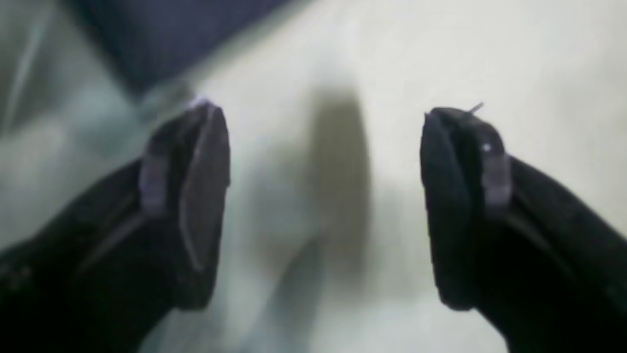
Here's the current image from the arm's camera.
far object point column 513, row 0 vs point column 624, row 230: point column 624, row 230
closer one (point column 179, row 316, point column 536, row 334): point column 536, row 334
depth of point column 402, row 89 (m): 0.154
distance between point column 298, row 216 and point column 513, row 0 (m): 0.110
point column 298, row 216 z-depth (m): 0.149
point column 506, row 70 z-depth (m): 0.168
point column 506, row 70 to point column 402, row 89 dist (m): 0.044
